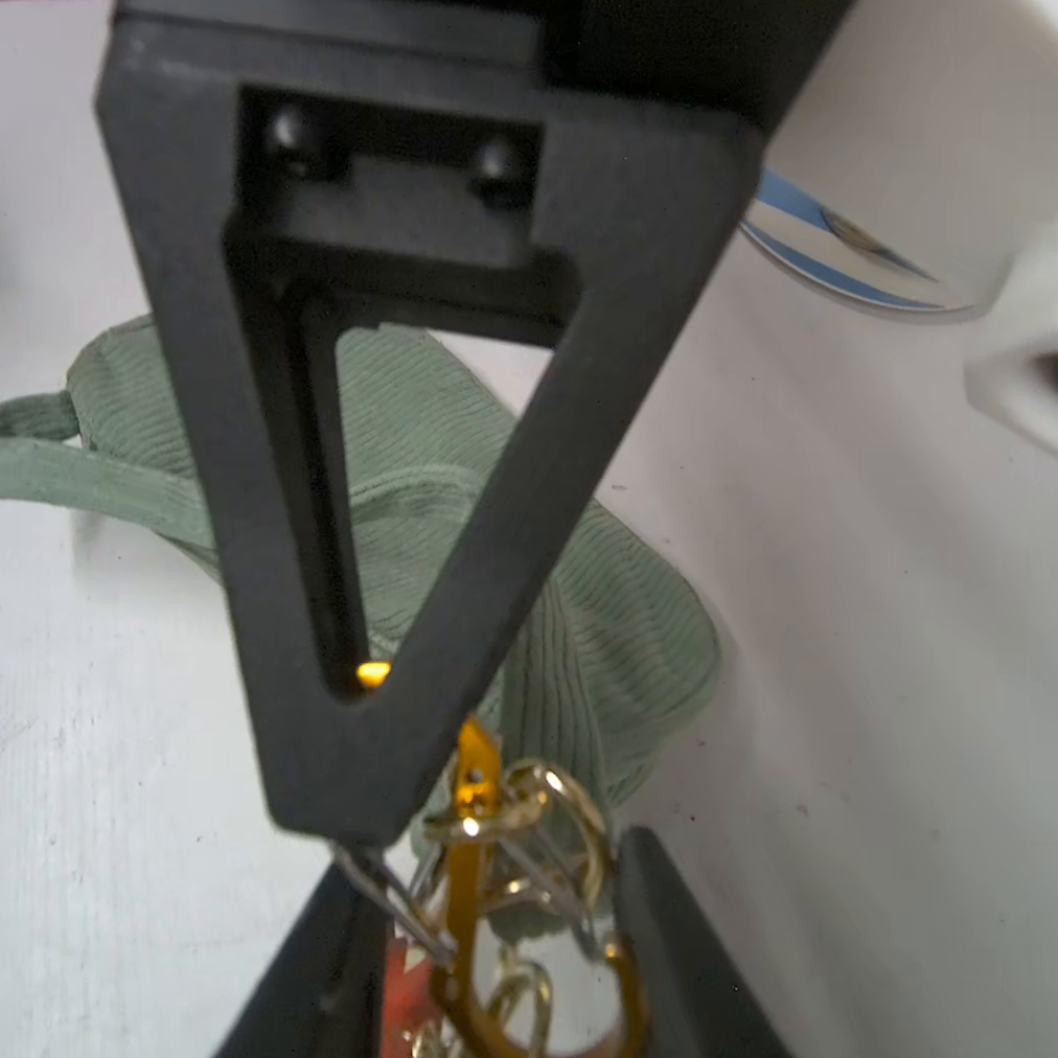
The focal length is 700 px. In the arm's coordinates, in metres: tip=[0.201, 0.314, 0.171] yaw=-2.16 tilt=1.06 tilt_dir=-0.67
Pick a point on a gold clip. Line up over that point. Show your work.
Gold clip: at (461, 918)
Spot straight below the gripper: (427, 922)
Error right in the picture: about -0.006 m (measured in the arm's xy plane; from this camera angle, the point appears right of the landing spot)
Error up in the picture: about -0.007 m
Picture right, in the arm's axes = (cos(yaw), sin(yaw)) = (cos(-2.16), sin(-2.16)) = (-0.556, -0.831)
Picture up, in the arm's axes = (-sin(yaw), cos(yaw)) = (0.831, -0.556)
Move = error right * picture right + error up * picture up = -0.006 * (-0.556, -0.831) + (-0.007) * (0.831, -0.556) = (-0.002, 0.009) m
Target = tip + move = (0.201, 0.314) + (-0.002, 0.009) = (0.199, 0.323) m
Distance to move = sqrt((-0.002)^2 + 0.009^2) = 0.009 m
Lined up already (within 0.02 m)? 0.009 < 0.02, so yes
